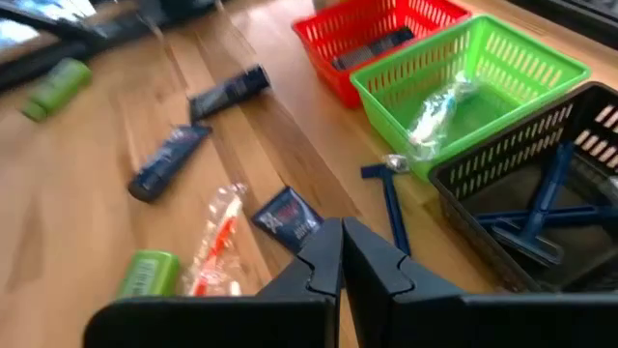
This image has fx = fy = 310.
the dark tube @ x=149, y=183 grasp width	3 cm
the green basket @ x=524, y=72 depth from viewpoint	28 cm
the black basket @ x=486, y=182 camera depth	25 cm
